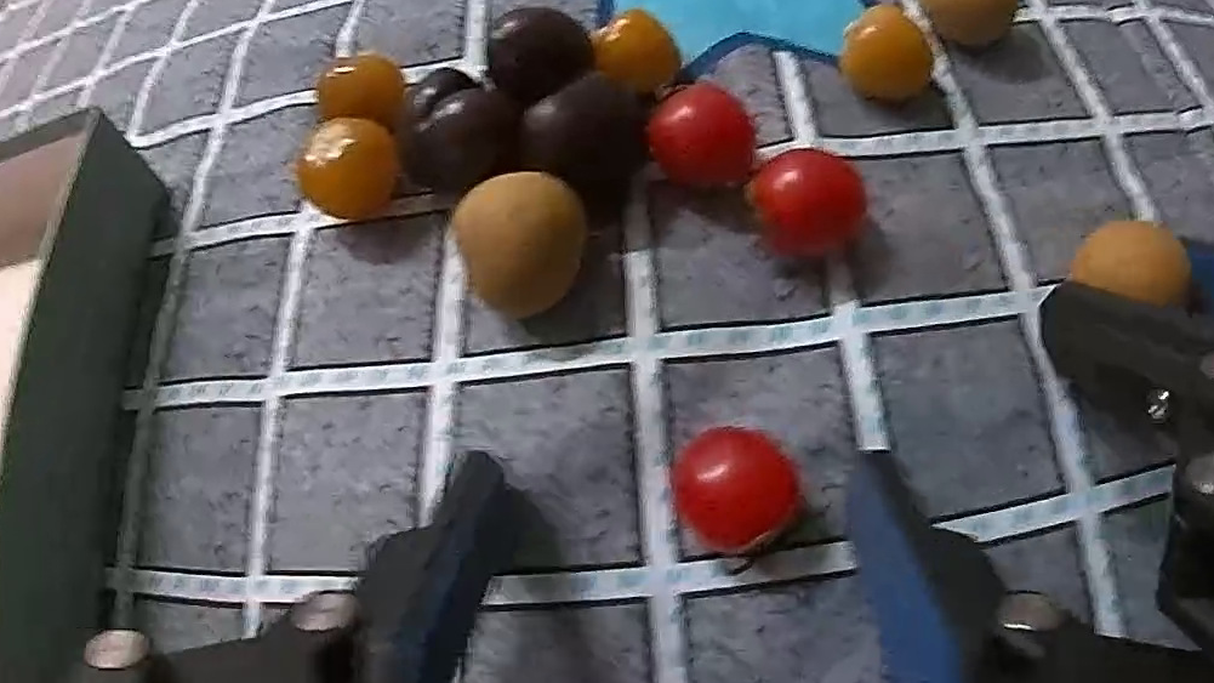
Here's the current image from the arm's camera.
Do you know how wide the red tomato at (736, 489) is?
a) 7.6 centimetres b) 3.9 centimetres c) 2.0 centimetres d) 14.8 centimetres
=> c
